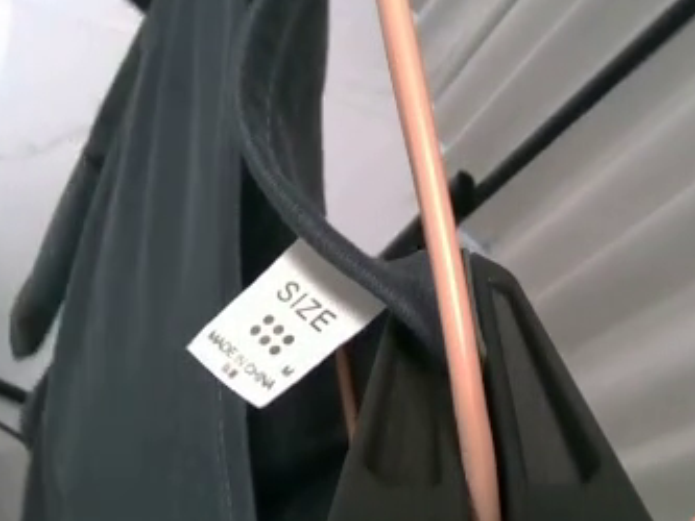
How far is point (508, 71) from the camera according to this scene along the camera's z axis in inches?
65.75

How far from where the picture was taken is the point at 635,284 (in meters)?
1.306

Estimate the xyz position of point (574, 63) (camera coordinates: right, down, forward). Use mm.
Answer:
(506, -437, 1484)

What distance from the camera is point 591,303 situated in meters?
1.397

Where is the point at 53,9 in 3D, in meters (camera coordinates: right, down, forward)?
(-0.651, -0.559, 1.574)

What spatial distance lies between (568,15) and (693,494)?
102.9cm

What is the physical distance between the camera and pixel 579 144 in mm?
1476

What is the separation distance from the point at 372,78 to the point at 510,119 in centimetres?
48.7

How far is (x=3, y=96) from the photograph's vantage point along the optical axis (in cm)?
141.2

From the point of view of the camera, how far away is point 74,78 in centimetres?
150.9

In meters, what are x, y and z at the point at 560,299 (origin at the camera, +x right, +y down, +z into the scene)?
(0.464, 0.083, 1.441)

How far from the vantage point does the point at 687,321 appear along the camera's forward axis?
3.901 feet

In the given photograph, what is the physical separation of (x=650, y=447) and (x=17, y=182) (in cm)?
129.8

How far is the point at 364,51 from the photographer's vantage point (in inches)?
79.50

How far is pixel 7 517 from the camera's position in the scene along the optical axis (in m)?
0.832

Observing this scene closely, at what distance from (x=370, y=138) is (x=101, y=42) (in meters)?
0.691
